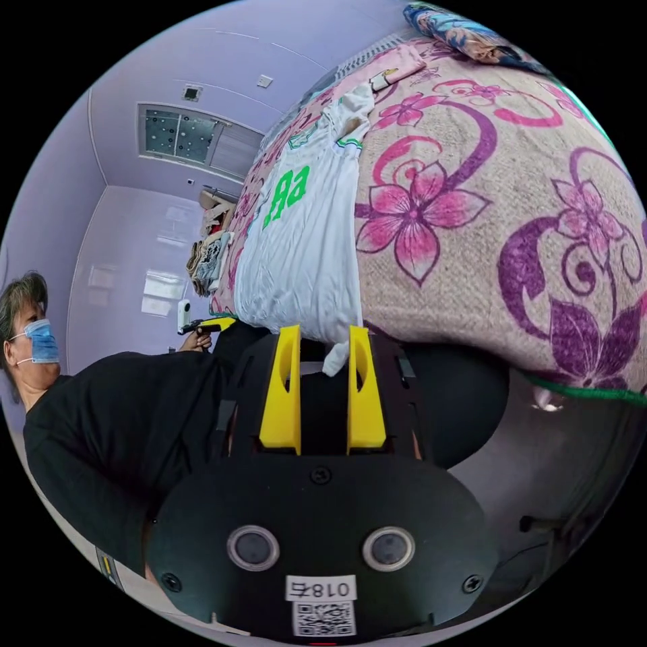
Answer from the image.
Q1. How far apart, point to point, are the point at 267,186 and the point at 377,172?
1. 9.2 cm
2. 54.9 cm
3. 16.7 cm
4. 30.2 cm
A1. 2

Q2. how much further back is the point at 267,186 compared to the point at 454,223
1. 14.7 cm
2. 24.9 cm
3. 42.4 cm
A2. 3

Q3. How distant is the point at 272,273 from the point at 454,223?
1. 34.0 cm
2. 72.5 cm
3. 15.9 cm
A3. 1

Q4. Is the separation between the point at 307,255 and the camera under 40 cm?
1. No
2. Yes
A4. 2

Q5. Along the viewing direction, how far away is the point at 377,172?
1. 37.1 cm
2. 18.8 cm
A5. 2

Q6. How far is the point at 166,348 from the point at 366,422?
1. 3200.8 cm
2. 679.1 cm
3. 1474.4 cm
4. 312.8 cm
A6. 4

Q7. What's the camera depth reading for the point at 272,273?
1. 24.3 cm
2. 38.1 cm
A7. 2

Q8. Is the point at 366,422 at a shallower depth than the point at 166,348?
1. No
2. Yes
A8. 2

